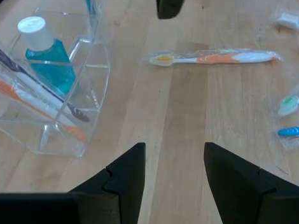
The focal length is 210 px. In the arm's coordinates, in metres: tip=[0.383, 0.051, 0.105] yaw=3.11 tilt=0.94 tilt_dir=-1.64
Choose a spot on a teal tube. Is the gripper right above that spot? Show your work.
Teal tube: pixel (48, 57)
Going straight down, the gripper lands at: (160, 194)
Gap right in the image ≈ -0.109 m
Gap up in the image ≈ 0.107 m
Image right, in the arm's axes = (cos(yaw), sin(yaw)) = (cos(3.11), sin(3.11)) = (-1.000, 0.032)
Image up, in the arm's axes = (-sin(yaw), cos(yaw)) = (-0.032, -1.000)
Move = gap right × image right + gap up × image up = -0.109 × (-1.000, 0.032) + 0.107 × (-0.032, -1.000) = (0.106, -0.110) m
New position = tip + move = (0.383, 0.051) + (0.106, -0.110) = (0.489, -0.059) m
Length of the move = √(0.106² + (-0.110)²) = 0.153 m
Lined up (within 0.02 m)? 0.153 ≥ 0.02, so no
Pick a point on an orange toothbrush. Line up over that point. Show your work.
Orange toothbrush: pixel (210, 58)
Going straight down, the gripper lands at: (160, 194)
Gap right in the image ≈ 0.071 m
Gap up in the image ≈ 0.177 m
Image right, in the arm's axes = (cos(yaw), sin(yaw)) = (cos(3.11), sin(3.11)) = (-1.000, 0.032)
Image up, in the arm's axes = (-sin(yaw), cos(yaw)) = (-0.032, -1.000)
Move = gap right × image right + gap up × image up = 0.071 × (-1.000, 0.032) + 0.177 × (-0.032, -1.000) = (-0.077, -0.175) m
New position = tip + move = (0.383, 0.051) + (-0.077, -0.175) = (0.306, -0.124) m
Length of the move = √((-0.077)² + (-0.175)²) = 0.191 m
Lined up already (within 0.02 m)? 0.191 ≥ 0.02, so no
